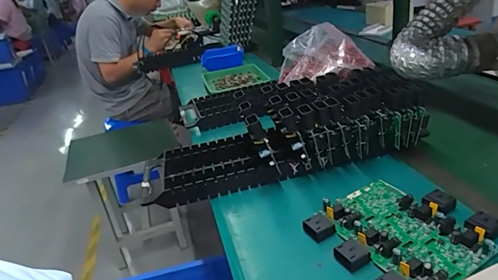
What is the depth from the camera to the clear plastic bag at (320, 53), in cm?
89.2
